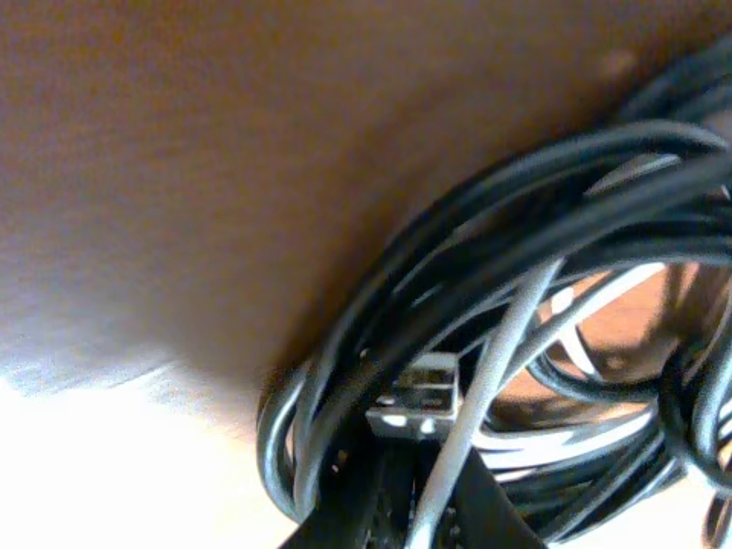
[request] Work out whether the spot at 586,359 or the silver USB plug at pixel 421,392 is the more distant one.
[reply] the spot at 586,359
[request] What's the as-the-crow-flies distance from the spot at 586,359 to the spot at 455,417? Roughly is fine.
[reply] around 5 centimeters
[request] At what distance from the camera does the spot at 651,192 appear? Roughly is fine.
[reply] around 7 centimeters
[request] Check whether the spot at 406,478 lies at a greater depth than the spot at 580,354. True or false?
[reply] false
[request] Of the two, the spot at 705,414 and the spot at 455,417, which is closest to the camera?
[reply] the spot at 455,417
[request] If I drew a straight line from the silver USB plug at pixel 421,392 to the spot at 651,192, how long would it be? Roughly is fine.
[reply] around 5 centimeters
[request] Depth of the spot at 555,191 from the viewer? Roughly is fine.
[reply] around 7 centimeters
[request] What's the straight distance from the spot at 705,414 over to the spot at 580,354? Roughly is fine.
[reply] around 3 centimeters
